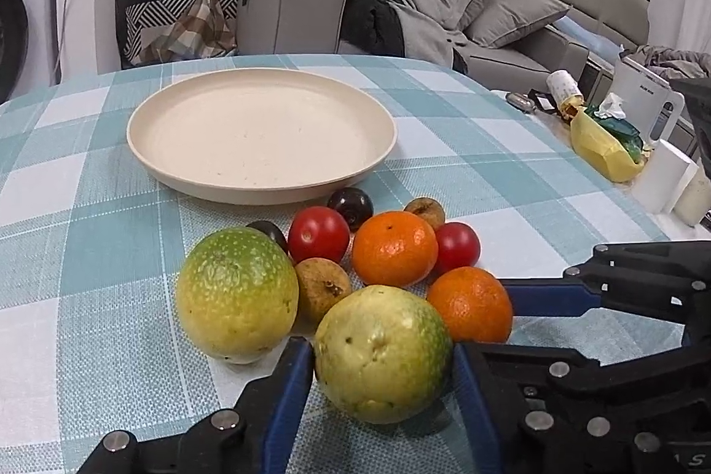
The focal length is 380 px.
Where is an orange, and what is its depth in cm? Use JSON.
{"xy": [393, 250], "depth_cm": 16.9}
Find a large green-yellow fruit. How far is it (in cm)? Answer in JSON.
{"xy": [383, 345], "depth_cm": 10.8}
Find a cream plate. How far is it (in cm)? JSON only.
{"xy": [239, 136], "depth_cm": 26.1}
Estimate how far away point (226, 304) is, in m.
0.12
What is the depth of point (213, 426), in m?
0.07
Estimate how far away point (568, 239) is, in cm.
26.4
